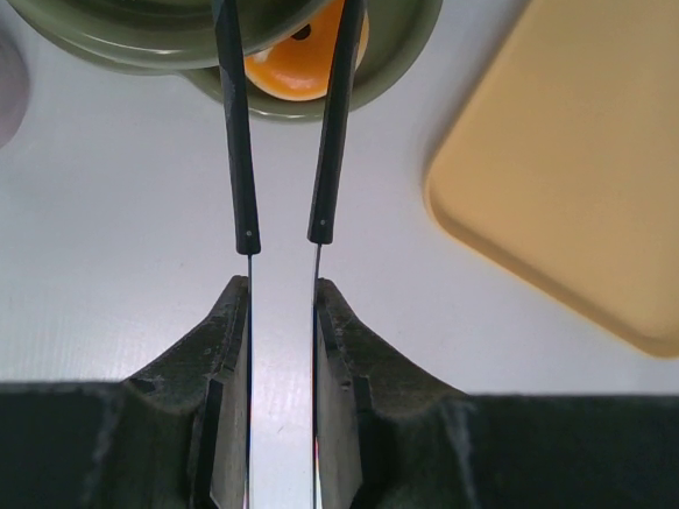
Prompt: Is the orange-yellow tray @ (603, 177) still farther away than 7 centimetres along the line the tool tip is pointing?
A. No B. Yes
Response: B

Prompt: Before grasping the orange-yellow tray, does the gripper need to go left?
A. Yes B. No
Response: B

